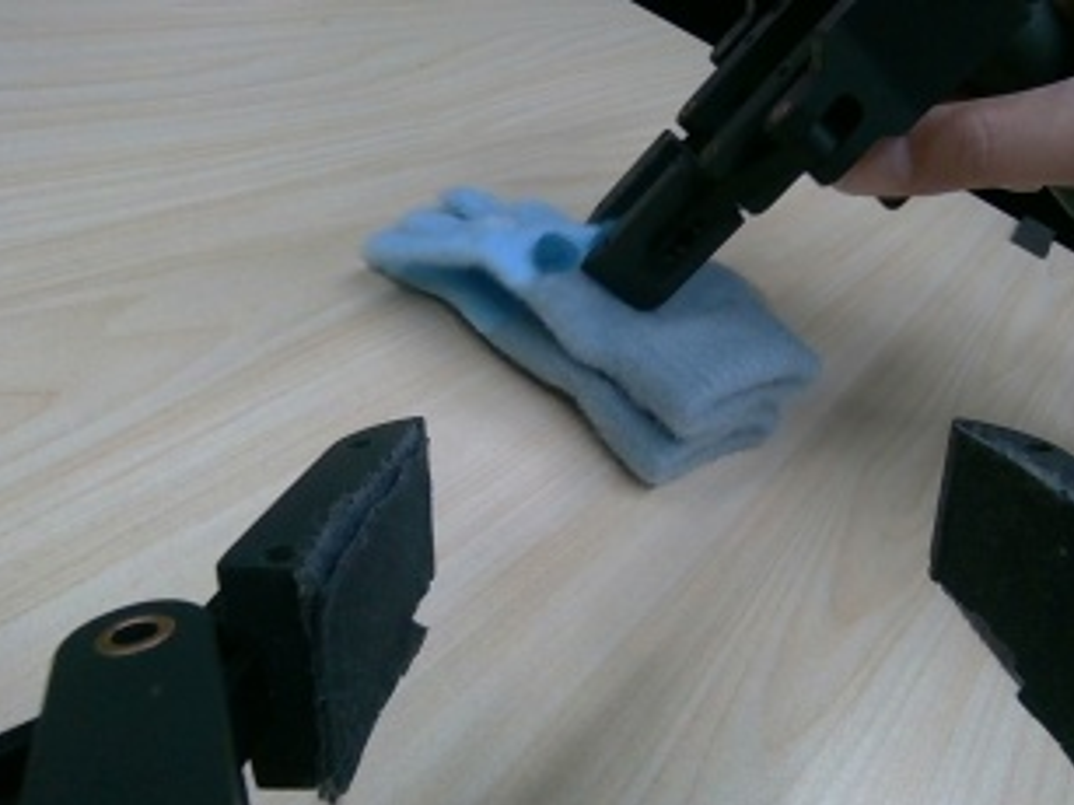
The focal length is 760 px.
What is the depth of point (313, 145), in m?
0.272
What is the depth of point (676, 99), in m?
0.412
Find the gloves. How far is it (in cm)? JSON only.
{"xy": [666, 362], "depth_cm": 19.5}
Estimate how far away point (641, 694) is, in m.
0.161
